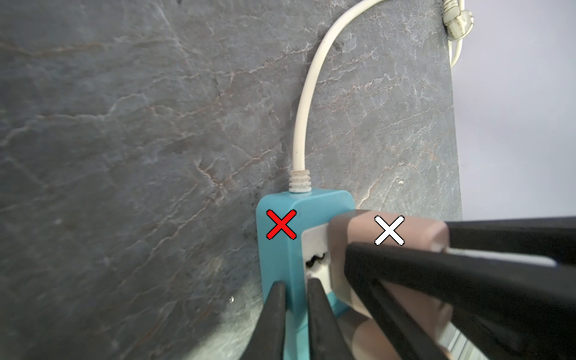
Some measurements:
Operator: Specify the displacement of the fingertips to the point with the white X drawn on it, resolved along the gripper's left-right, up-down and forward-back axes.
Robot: right 4.0 cm, up 3.3 cm and forward 0.2 cm
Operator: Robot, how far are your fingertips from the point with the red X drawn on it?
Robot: 3.0 cm
